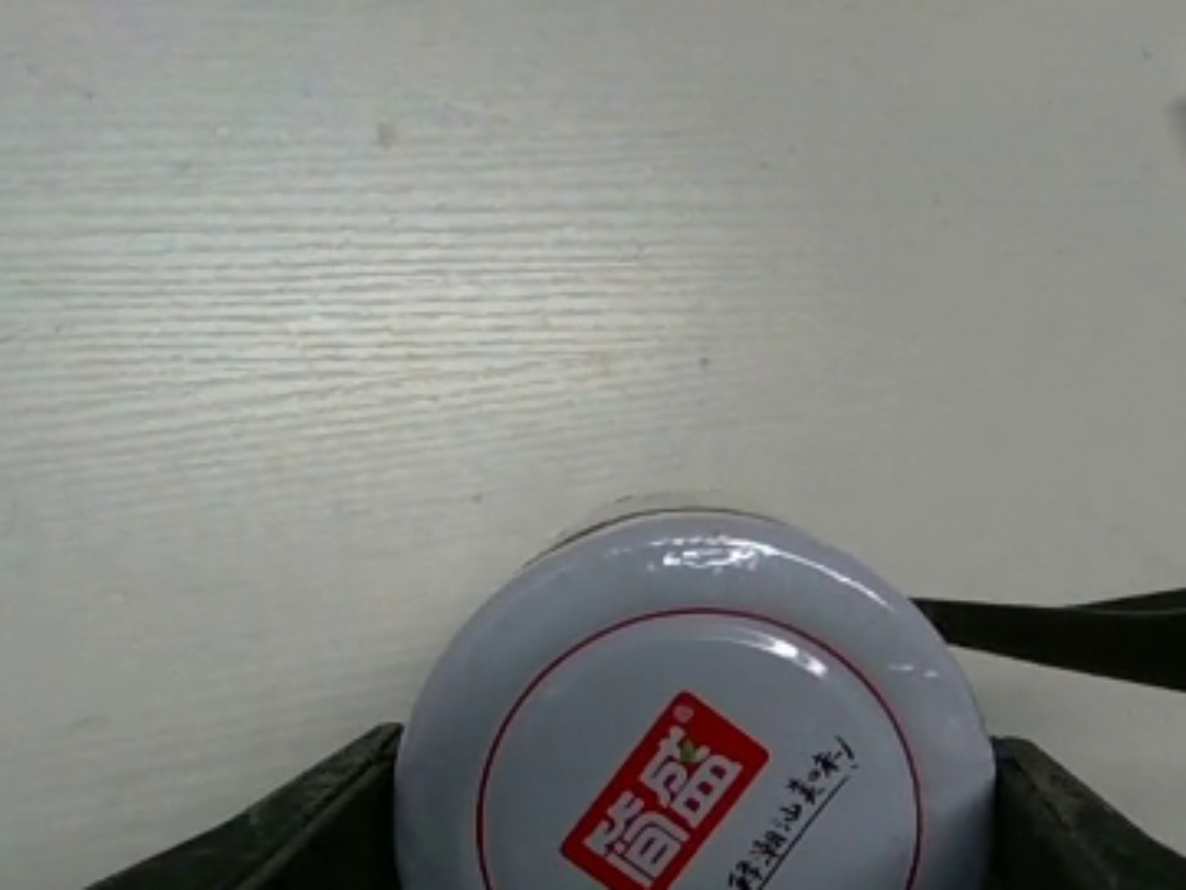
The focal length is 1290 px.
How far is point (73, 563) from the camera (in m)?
0.28
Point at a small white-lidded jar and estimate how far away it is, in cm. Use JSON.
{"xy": [698, 760], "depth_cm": 12.5}
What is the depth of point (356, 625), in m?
0.29
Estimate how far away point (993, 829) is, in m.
0.13
